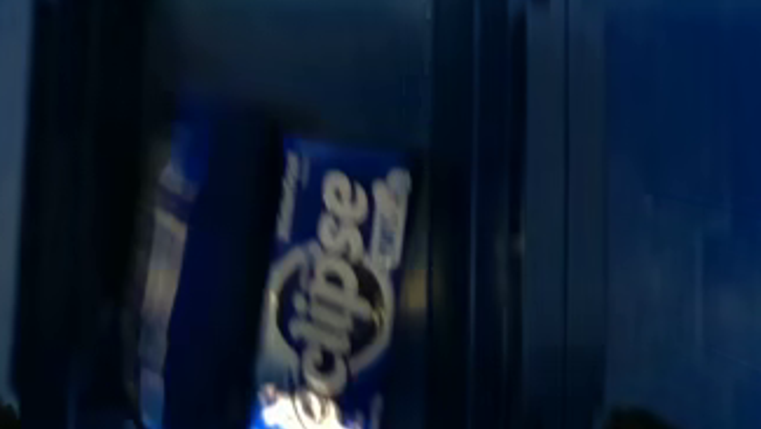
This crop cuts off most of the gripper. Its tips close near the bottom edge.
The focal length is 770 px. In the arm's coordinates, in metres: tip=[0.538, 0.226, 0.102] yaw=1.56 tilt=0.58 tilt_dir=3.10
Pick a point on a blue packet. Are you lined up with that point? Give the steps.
Blue packet: at (345, 191)
Where the gripper would land: (313, 329)
Gap right in the picture ≈ 0.007 m
Gap up in the picture ≈ 0.034 m
Picture right, in the arm's axes = (cos(yaw), sin(yaw)) = (cos(1.56), sin(1.56)) = (0.011, 1.000)
Picture up, in the arm's axes = (-sin(yaw), cos(yaw)) = (-1.000, 0.011)
Move = gap right × picture right + gap up × picture up = 0.007 × (0.011, 1.000) + 0.034 × (-1.000, 0.011) = (-0.034, 0.007) m
Goal = tip + move = (0.538, 0.226) + (-0.034, 0.007) = (0.504, 0.233) m
Length of the move = √((-0.034)² + 0.007²) = 0.035 m
Lined up (within 0.02 m)? 0.035 ≥ 0.02, so no
